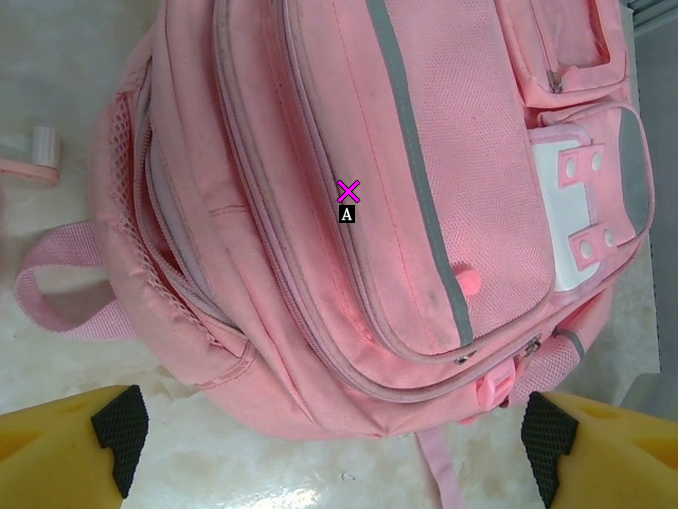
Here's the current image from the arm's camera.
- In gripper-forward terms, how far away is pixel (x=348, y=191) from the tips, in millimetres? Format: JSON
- {"result_mm": 105}
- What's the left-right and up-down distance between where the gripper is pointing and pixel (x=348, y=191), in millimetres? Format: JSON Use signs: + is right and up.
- {"right_mm": 6, "up_mm": 19}
